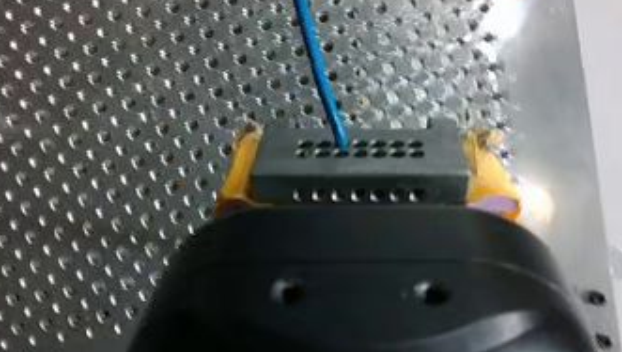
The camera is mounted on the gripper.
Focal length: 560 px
How far back from the lens is the spot at x=209, y=128 (centimetres)? Digits only. 39.2
For the log: distance between the spot at x=68, y=36 and the spot at x=119, y=160 (centimetres)? Digits only. 9.1
What's the z-distance of the spot at x=119, y=160 from the camera (centimetres)? Digits only. 39.6
I'd like the distance from the camera to the spot at x=617, y=6. In centimetres, please. Digits only. 38.5
Tell me the distance between the camera and the spot at x=102, y=209. In centimetres, please. Digits only. 39.8
Give the depth of the spot at x=68, y=36 relative to the camera. In centimetres, please. Digits only. 39.7
What distance separates the spot at x=186, y=147 from the camera (centimetres)? Digits only. 39.3
